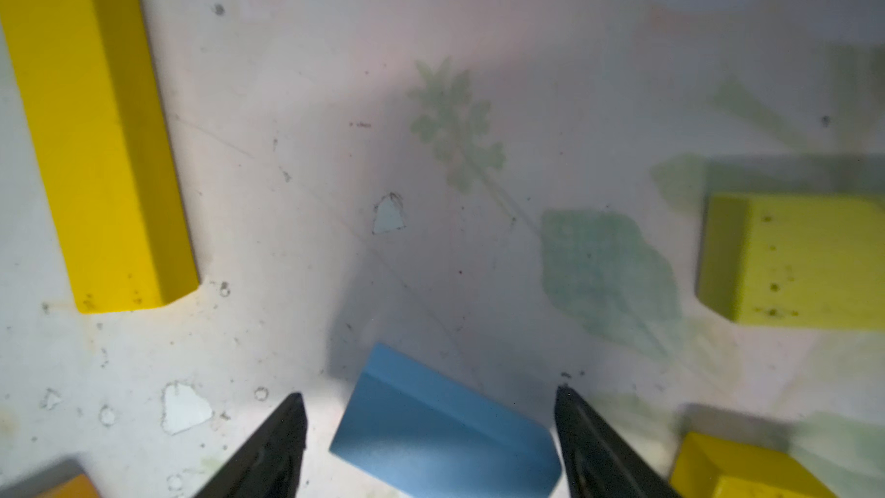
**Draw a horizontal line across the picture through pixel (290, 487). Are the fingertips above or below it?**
Above

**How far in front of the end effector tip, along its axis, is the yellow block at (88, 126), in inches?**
1.0 in

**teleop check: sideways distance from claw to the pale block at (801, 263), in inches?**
Right by 3.4 in

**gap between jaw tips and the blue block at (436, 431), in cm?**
0.8 cm

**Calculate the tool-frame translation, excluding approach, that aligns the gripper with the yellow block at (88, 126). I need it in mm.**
Left by 91 mm, up by 68 mm

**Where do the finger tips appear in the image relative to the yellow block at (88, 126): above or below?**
Below

